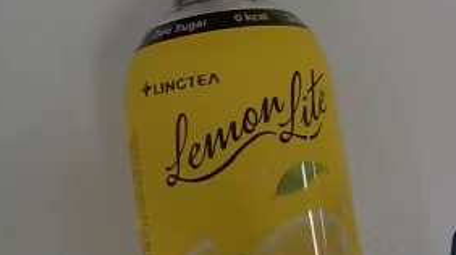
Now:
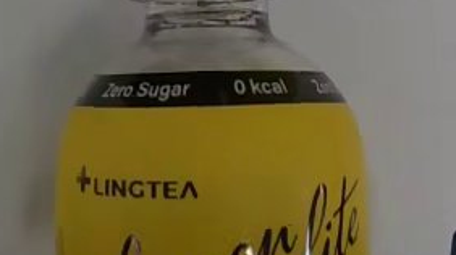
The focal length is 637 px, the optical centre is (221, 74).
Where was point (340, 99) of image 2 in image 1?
[304, 26]
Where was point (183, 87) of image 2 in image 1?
[203, 22]
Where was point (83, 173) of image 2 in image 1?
[146, 85]
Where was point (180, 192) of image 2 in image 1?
[208, 80]
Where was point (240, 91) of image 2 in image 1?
[238, 20]
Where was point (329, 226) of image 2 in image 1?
[304, 98]
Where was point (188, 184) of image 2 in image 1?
[212, 75]
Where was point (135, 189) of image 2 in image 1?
[180, 84]
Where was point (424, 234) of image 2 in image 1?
[394, 148]
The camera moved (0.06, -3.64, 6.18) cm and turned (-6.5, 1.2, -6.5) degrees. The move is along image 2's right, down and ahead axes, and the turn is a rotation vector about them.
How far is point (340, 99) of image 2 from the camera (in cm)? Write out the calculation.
Match in image 1: (304, 26)
Lens distortion: small
Without the rotation = (304, 26) rotated by (6.5, -1.2, 6.5) degrees = (301, -38)
Parallax in y = -38 - 99 = -137 px
Pixels from centre = -38 - 74 = -112 px
Depth = (focal length * move down - pixels from centre * move ahead) / parallax = (637 * (-3.64) - (-112) * 6.18) / (-137) = (-2318.68 - (-692.16)) / (-137) = -1626.52 / (-137) = 11.9 cm
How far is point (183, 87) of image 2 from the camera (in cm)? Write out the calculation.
Match in image 1: (203, 22)
Lens distortion: small
Without the rotation = (203, 22) rotated by (6.5, -1.2, 6.5) degrees = (200, -54)
Parallax in y = -54 - 87 = -141 px
Pixels from centre = -54 - 74 = -128 px
Depth = (focal length * move down - pixels from centre * move ahead) / parallax = (637 * (-3.64) - (-128) * 6.18) / (-141) = (-2318.68 - (-791.04)) / (-141) = -1527.64 / (-141) = 10.8 cm
